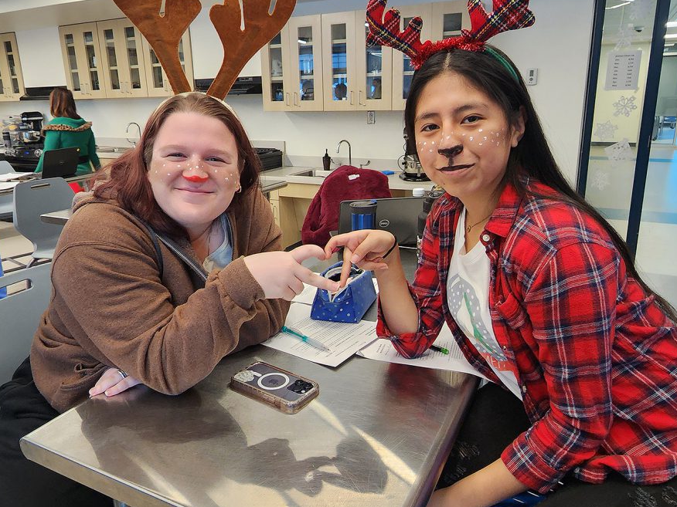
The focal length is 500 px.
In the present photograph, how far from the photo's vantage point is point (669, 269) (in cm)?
416

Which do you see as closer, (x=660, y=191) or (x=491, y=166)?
(x=491, y=166)

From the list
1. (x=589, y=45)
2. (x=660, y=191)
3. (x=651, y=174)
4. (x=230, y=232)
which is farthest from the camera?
(x=651, y=174)

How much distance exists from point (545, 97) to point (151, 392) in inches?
153

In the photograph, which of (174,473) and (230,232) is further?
(230,232)

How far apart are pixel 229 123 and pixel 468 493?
91 cm

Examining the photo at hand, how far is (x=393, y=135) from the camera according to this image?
4515 millimetres

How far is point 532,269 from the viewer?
90cm

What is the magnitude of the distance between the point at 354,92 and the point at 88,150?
8.13ft

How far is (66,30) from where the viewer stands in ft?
17.8

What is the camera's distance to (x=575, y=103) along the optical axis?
3.88 metres

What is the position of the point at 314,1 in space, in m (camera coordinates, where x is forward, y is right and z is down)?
(4.51, -0.22, -2.30)

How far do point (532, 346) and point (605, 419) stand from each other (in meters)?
0.17

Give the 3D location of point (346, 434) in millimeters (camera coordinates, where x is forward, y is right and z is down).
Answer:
(856, 13, 306)

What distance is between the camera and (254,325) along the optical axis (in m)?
1.15

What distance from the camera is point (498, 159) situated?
3.18 ft

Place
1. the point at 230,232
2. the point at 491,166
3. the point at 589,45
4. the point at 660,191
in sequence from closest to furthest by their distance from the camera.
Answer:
the point at 491,166 → the point at 230,232 → the point at 589,45 → the point at 660,191

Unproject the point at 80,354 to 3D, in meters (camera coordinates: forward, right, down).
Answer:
(1.04, -0.54, 0.21)

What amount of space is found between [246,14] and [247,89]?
3.49 m

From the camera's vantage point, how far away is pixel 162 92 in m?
5.12

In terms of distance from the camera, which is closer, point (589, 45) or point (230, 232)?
point (230, 232)

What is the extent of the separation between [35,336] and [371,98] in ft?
11.5

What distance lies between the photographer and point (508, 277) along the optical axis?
3.12 feet
